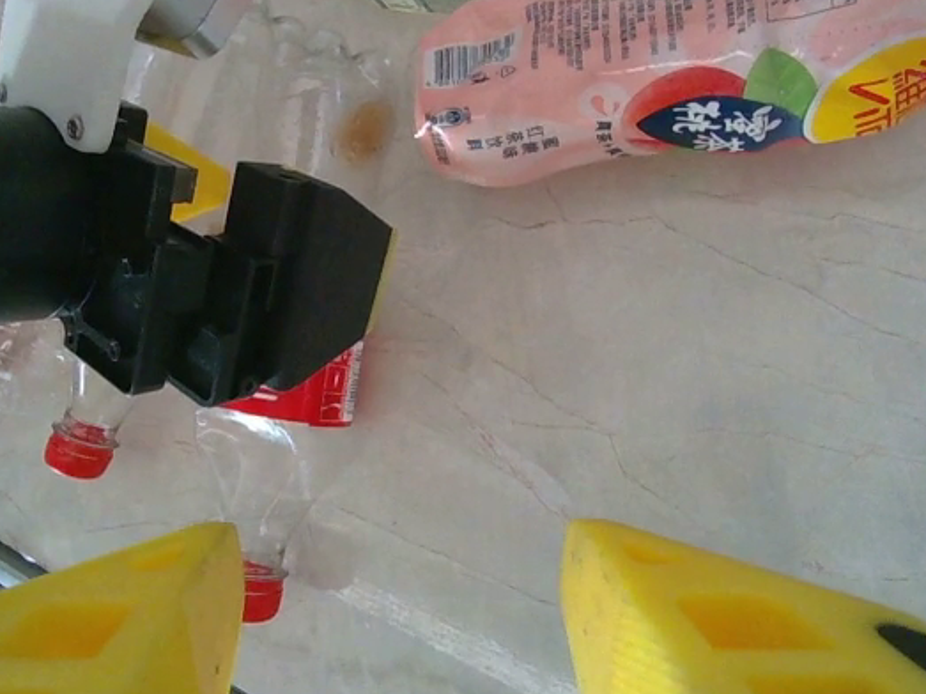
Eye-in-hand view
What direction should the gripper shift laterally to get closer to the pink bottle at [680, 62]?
right
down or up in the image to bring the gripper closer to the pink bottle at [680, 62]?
up
